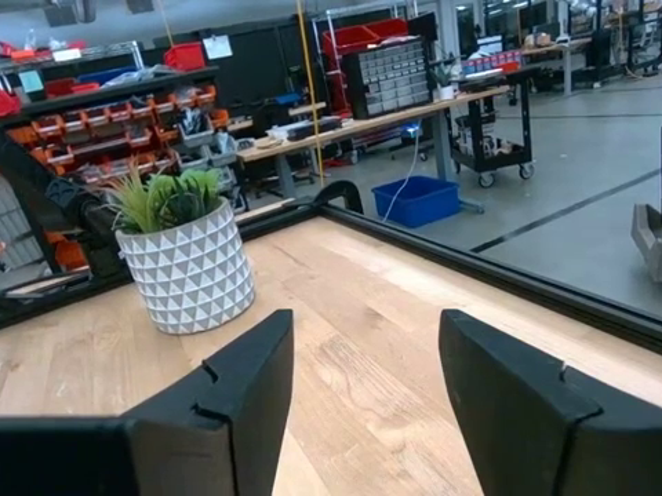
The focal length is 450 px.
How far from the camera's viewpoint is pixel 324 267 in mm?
590

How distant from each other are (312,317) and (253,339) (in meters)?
0.393

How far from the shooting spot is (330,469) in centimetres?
28.8

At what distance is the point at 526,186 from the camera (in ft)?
10.097

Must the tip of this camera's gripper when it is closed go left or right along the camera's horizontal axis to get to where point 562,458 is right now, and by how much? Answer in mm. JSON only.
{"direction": "right", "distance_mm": 23}

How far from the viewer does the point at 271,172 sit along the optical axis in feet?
9.674

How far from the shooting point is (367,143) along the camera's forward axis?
4.470 meters

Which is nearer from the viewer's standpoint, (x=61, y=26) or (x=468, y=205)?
(x=468, y=205)

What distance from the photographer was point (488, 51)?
319.0 centimetres

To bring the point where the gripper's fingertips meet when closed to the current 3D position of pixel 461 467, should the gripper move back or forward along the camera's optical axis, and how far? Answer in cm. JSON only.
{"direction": "forward", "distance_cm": 16.1}

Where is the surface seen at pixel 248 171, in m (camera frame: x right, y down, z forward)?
(-0.545, -0.506, 2.938)

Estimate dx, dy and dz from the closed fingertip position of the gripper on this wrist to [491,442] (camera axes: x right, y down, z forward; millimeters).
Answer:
(20, 16, -29)

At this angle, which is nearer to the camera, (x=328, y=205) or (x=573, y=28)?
(x=328, y=205)

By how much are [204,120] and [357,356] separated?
1.949 meters

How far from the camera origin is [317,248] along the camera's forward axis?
2.158 feet

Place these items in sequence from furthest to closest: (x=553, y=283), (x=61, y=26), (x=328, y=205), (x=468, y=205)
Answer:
(x=61, y=26) → (x=468, y=205) → (x=328, y=205) → (x=553, y=283)

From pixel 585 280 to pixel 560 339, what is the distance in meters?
1.732

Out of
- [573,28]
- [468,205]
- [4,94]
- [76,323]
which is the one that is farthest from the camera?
[573,28]

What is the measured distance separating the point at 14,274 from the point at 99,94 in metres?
1.387

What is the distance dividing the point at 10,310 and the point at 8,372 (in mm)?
170

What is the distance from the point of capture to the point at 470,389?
8.7cm

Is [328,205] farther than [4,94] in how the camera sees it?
No

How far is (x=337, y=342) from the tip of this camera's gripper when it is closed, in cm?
32.2

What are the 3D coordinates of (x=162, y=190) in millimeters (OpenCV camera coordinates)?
(-179, -61, 467)

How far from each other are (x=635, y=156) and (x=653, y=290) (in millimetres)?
1950

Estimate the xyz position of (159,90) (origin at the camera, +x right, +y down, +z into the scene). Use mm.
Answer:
(-787, -723, 2016)

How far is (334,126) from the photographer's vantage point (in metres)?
2.501
